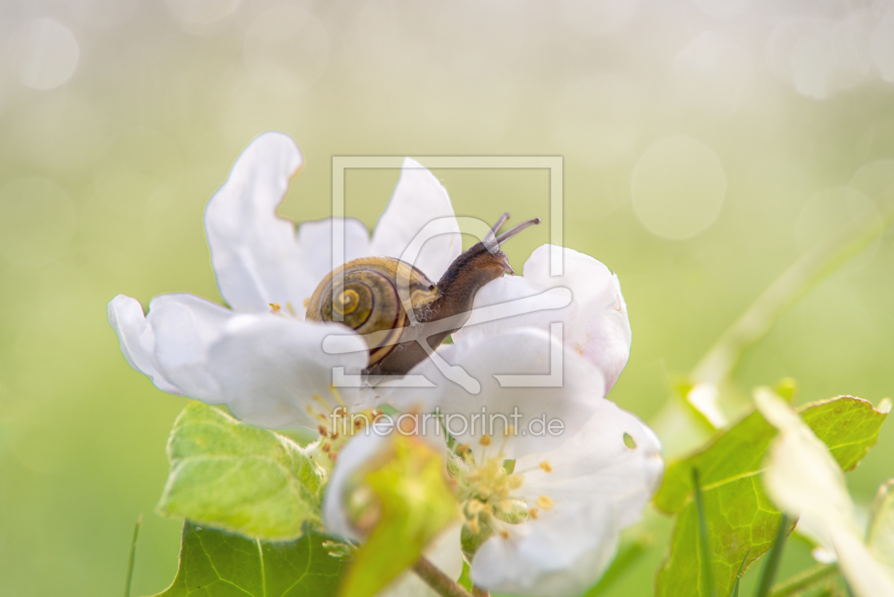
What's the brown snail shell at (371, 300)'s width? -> Close to 1.7 centimetres.
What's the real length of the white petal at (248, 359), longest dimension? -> I make the white petal at (248, 359) about 2.5 centimetres.
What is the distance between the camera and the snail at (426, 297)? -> About 12.9 centimetres from the camera.
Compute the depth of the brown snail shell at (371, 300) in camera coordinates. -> Its depth is about 11.7 centimetres.
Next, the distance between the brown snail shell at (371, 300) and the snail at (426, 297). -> I'd say 1.4 centimetres.
